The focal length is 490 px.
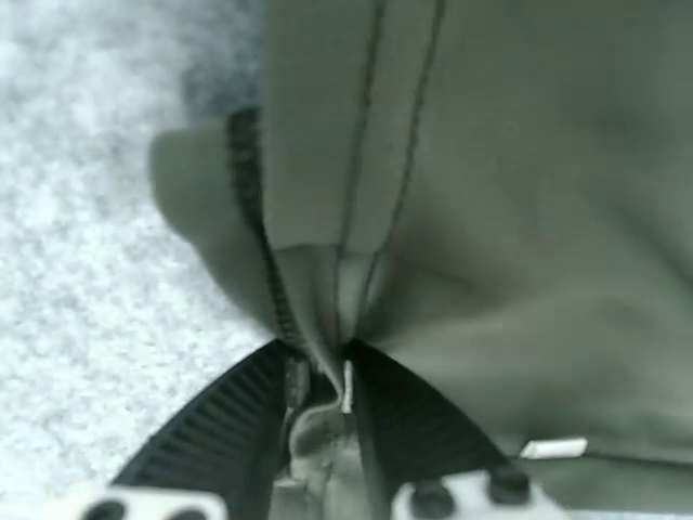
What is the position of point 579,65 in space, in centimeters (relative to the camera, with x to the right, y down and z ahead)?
(4.2, -3.5, 8.9)

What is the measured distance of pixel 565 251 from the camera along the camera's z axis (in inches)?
4.43

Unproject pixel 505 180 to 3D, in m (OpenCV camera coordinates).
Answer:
(0.033, -0.017, 0.101)

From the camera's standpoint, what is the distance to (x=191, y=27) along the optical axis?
0.279ft

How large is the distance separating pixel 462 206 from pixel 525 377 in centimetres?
6.1

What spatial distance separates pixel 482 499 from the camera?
0.246ft

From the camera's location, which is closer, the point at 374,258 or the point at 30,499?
the point at 374,258

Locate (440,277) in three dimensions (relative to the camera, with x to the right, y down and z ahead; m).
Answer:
(0.023, 0.004, 0.118)

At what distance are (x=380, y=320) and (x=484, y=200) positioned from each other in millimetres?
40

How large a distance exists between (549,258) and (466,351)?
34 millimetres

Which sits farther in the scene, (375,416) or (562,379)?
(562,379)

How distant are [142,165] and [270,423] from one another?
5.8 cm

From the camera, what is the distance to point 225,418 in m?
0.093

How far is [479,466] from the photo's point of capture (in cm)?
8.3

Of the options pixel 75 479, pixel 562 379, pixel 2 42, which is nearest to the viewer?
pixel 2 42

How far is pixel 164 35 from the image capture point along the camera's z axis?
0.086 metres

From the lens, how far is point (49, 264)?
4.49 inches

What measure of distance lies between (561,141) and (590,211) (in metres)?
0.019

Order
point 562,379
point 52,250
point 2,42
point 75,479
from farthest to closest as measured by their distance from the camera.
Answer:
1. point 75,479
2. point 562,379
3. point 52,250
4. point 2,42

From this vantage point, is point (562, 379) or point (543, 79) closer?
point (543, 79)

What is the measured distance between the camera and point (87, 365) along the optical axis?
0.136 metres

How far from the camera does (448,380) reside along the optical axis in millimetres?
138

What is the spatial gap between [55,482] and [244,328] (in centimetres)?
10.2
